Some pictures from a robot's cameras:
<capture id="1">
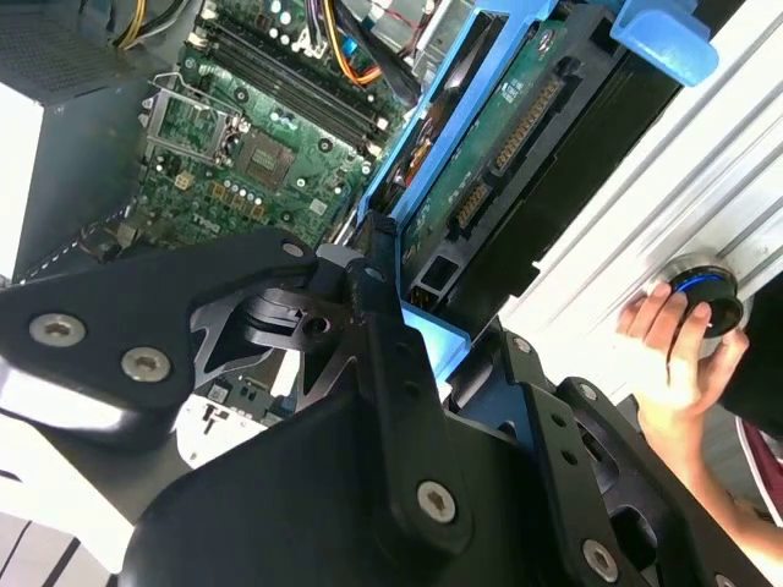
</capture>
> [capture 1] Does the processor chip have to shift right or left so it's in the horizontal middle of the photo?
right
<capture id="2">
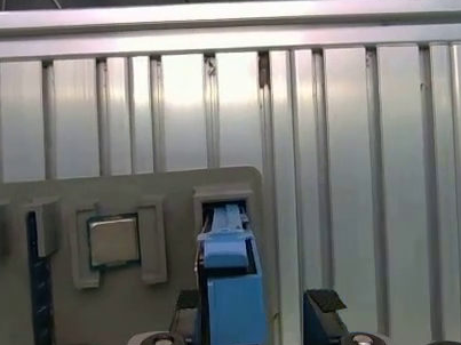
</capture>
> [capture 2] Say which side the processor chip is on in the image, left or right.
left
